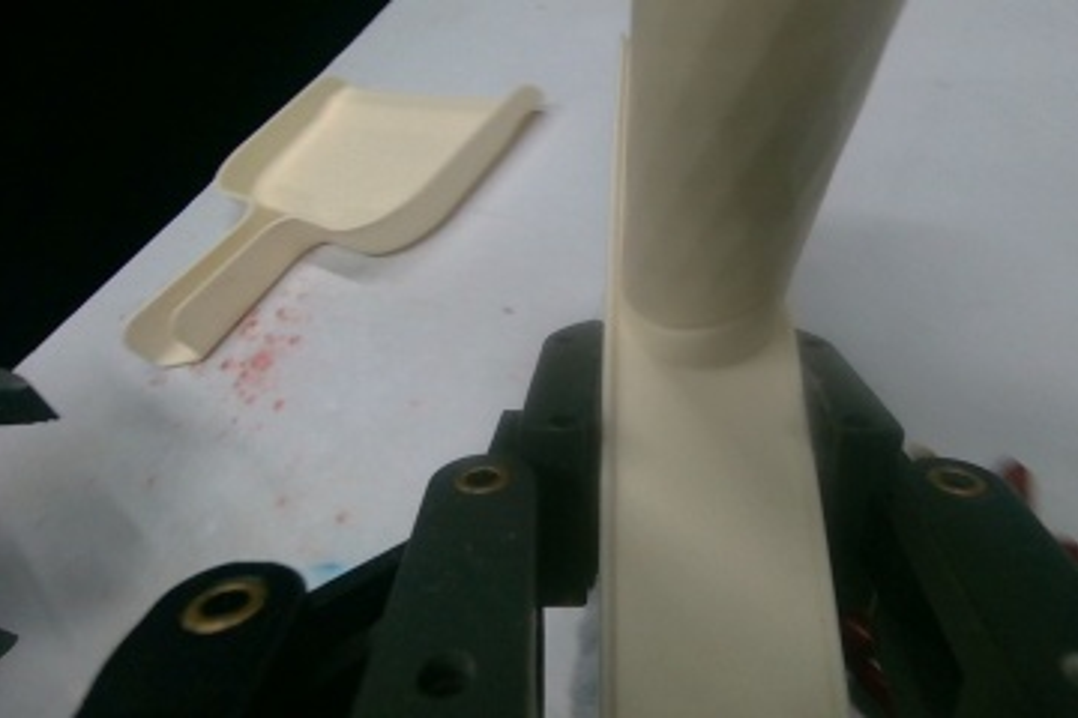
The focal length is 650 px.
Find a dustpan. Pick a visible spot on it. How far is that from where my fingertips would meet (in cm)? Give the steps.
Where the fingertips would meet: pixel (682, 396), depth ≈ 11.2 cm
Dustpan: pixel (336, 195), depth ≈ 31.7 cm
Ahead = object depth - fingertip depth = 31.7 - 11.2 = 20.5 cm
Right of the fingertips ≈ -15.2 cm
Down from the fingertips ≈ -8.6 cm
Distance = √(ahead² + right² + down²) = √(20.5² + (-15.2)² + (-8.6)²) = 26.9 cm
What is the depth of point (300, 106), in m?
0.373
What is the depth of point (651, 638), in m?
0.071
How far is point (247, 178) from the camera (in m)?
0.352
